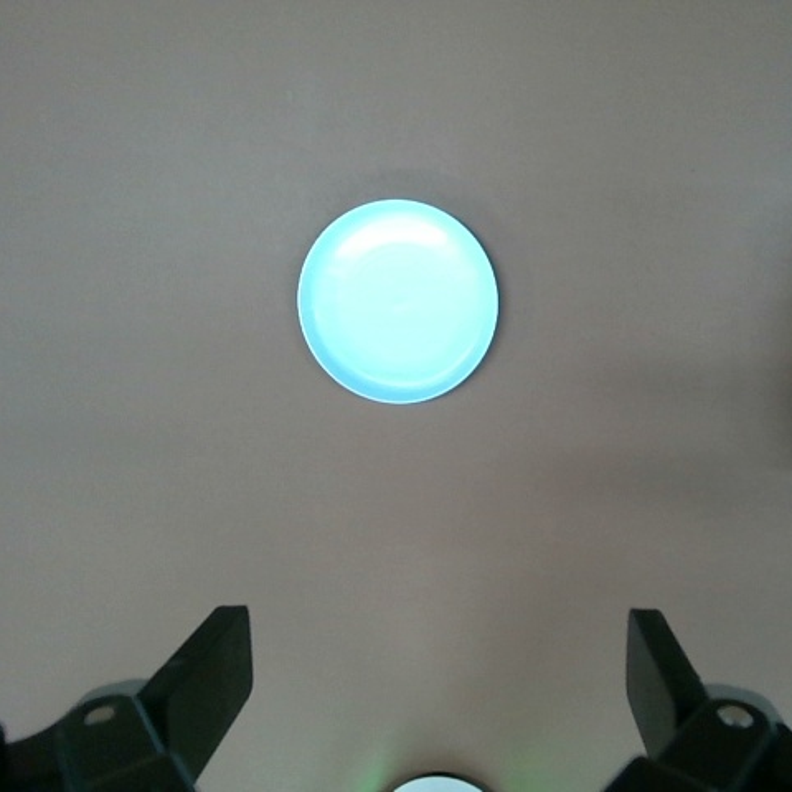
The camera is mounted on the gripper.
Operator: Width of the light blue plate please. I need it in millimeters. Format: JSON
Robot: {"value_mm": 186}
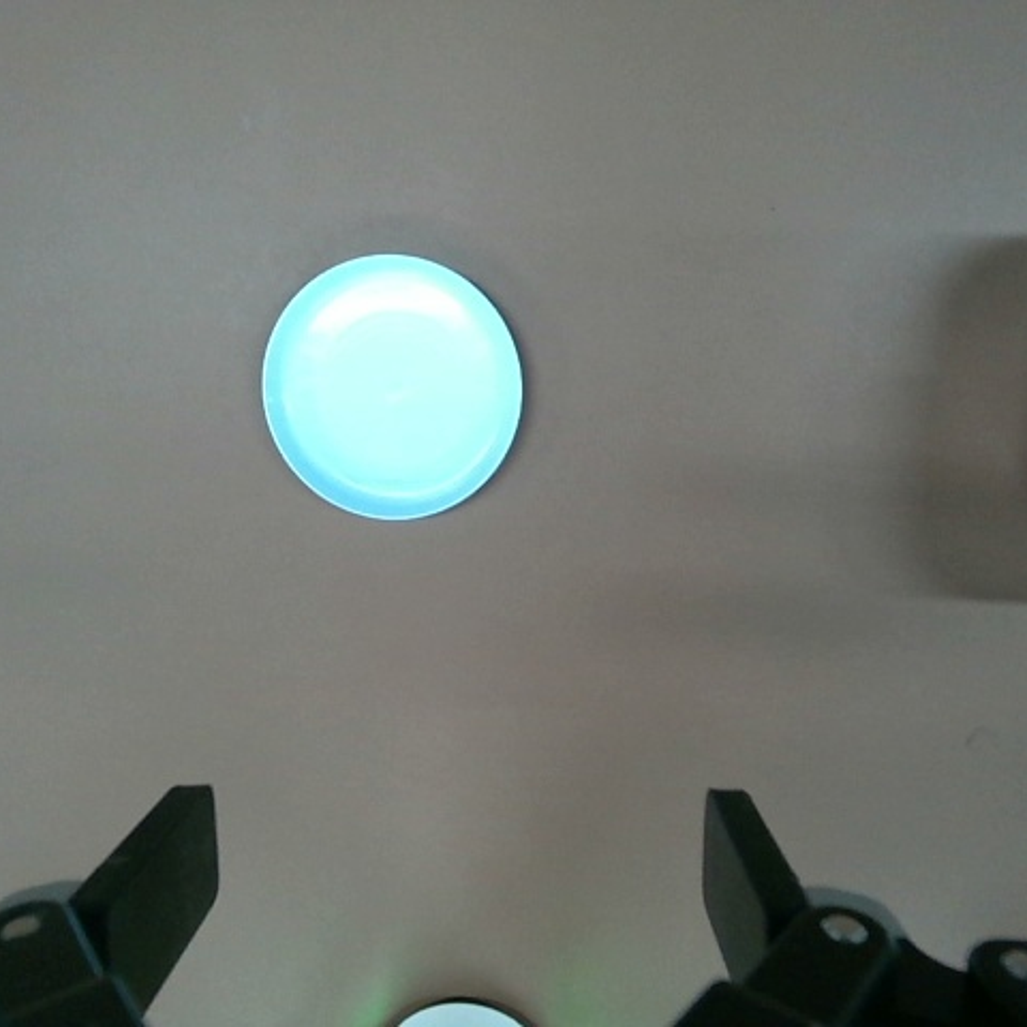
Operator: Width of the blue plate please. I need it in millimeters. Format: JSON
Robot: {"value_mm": 186}
